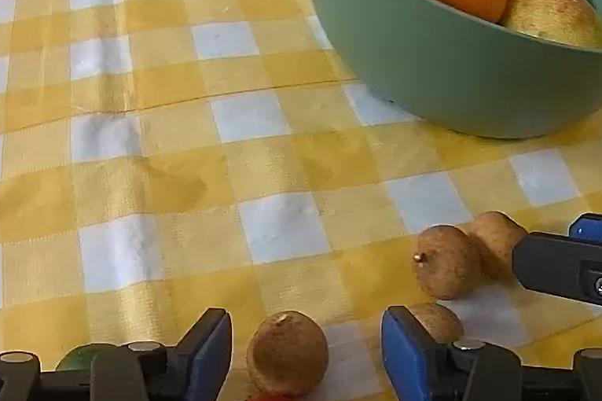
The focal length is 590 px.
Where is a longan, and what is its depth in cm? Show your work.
Pixel: (286, 353)
Edge pixels: (282, 394), (294, 310)
Size in the image = sqrt((294 - 282)^2 + (394 - 310)^2) = 85 px
Physical size: about 2.6 cm
Depth = focal length * physical size / size in the image = 590 * 2.6 / 85 = 18.0 cm
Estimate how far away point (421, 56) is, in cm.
21.2
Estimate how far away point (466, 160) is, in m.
0.253
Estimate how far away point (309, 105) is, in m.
0.261
